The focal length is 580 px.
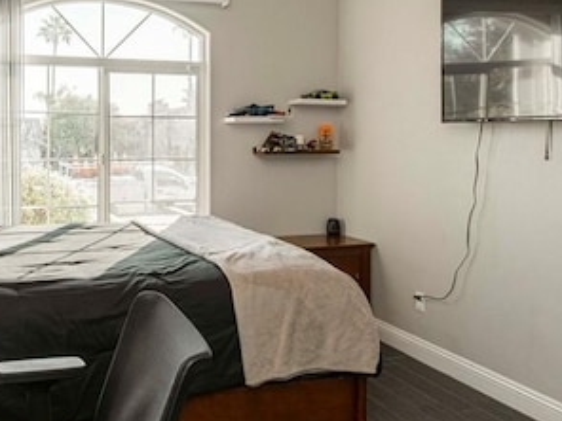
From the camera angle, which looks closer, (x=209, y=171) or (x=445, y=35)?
(x=445, y=35)

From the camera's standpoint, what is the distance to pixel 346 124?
459 centimetres

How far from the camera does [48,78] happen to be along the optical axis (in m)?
3.75

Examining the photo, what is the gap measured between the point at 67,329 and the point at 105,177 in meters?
2.16

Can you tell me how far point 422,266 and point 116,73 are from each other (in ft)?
7.89

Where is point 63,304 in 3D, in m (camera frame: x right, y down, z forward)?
(-0.79, 0.34, 2.03)

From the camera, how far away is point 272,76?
442cm

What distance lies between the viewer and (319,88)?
15.1 ft

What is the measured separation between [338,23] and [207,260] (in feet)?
9.15

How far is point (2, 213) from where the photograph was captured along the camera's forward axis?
11.7ft

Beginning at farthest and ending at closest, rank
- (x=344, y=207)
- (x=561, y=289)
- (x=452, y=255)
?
(x=344, y=207) > (x=452, y=255) > (x=561, y=289)

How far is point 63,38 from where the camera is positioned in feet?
12.3

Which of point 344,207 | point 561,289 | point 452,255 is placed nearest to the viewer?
point 561,289

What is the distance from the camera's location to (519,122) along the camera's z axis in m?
3.26

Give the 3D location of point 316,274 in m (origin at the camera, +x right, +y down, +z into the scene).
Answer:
(0.12, 0.25, 2.52)

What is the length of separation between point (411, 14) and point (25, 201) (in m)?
2.86

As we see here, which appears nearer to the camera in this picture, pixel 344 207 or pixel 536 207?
pixel 536 207

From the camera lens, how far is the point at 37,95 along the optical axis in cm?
372

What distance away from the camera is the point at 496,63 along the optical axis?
3.25 metres

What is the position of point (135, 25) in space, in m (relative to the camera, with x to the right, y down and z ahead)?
(-1.05, -1.35, 4.00)

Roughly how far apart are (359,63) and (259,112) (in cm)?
84

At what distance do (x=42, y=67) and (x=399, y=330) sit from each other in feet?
9.82

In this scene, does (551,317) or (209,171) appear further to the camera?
(209,171)
